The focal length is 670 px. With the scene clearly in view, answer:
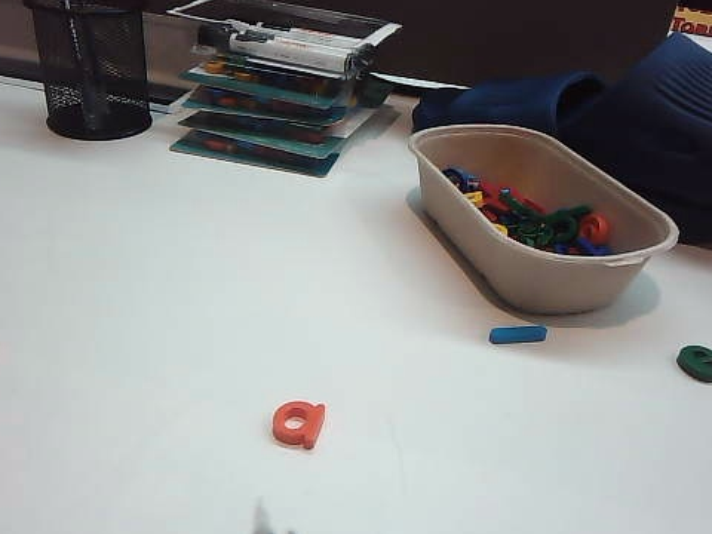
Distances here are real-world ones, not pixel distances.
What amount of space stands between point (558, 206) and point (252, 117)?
9.78 inches

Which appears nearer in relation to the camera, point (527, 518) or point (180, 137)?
point (527, 518)

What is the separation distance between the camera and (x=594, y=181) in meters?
0.450

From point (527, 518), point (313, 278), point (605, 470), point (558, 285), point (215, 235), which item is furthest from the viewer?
point (215, 235)

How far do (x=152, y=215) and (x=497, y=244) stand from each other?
0.229m

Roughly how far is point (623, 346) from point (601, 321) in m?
0.022

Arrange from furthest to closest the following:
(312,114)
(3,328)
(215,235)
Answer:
(312,114) > (215,235) > (3,328)

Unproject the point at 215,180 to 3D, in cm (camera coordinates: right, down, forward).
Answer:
(-10.4, -6.5, 50.2)

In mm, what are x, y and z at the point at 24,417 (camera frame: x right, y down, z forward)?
(-143, 65, 287)

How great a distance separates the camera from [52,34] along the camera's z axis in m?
0.511

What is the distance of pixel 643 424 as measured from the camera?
0.320 metres

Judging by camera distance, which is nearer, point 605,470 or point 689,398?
point 605,470

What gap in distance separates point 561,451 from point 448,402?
0.178 ft

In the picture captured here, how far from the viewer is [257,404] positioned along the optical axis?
30.7cm

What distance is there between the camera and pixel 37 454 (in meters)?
0.270

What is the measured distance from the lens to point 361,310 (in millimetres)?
378

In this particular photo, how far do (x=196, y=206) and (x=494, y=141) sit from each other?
223 mm

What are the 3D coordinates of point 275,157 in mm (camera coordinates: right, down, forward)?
(-65, -87, 542)

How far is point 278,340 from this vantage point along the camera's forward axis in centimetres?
34.9

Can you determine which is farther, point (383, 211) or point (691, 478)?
point (383, 211)

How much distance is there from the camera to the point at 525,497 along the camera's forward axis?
0.906 ft

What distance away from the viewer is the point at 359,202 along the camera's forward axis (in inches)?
19.37

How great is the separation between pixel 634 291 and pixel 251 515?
28.1 centimetres
